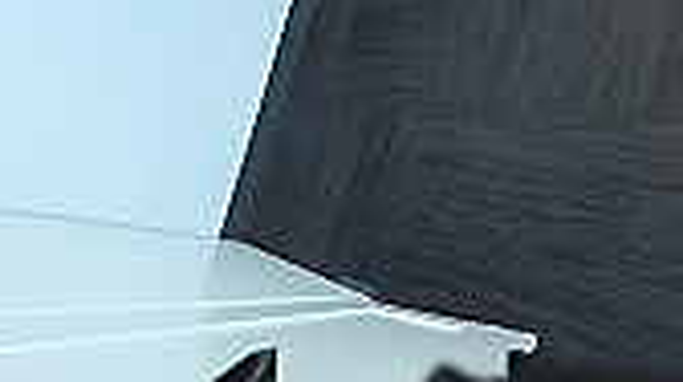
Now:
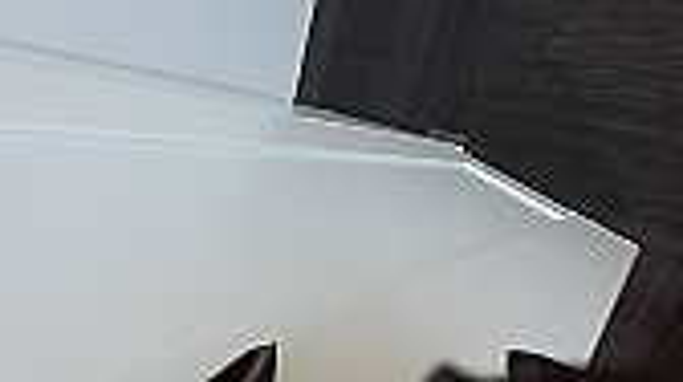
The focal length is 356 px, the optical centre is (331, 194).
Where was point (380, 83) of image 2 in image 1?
[300, 227]
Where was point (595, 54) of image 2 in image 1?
[470, 232]
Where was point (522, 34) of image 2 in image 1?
[416, 205]
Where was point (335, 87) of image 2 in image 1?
[260, 224]
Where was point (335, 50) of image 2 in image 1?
[263, 191]
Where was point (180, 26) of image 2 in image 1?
[108, 171]
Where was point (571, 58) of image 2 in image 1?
[453, 232]
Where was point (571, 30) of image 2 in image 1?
[451, 208]
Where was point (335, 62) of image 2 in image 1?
[262, 202]
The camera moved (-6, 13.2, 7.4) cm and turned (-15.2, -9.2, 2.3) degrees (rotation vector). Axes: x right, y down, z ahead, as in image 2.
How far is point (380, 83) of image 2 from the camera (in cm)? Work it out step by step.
Match in image 1: (300, 227)
Lens distortion: small
Corrected for the turn = (300, 227) rotated by (15.2, 9.2, -2.3) degrees = (357, 132)
Shift in y = 132 - 83 = 49 px
Pixels from centre = 132 - 194 = -62 px
Depth = (focal length * move down - pixels from centre * move ahead) / shift = (356 * 13.2 - (-62) * 7.4) / 49 = (4699.2 - (-458.8)) / 49 = 5158 / 49 = 105.3 cm
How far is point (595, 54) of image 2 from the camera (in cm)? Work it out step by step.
Match in image 1: (470, 232)
Lens distortion: small
Corrected for the turn = (470, 232) rotated by (15.2, 9.2, -2.3) degrees = (543, 129)
Shift in y = 129 - 54 = 75 px
Pixels from centre = 129 - 194 = -65 px
Depth = (focal length * move down - pixels from centre * move ahead) / shift = (356 * 13.2 - (-65) * 7.4) / 75 = (4699.2 - (-481)) / 75 = 5180.2 / 75 = 69.1 cm
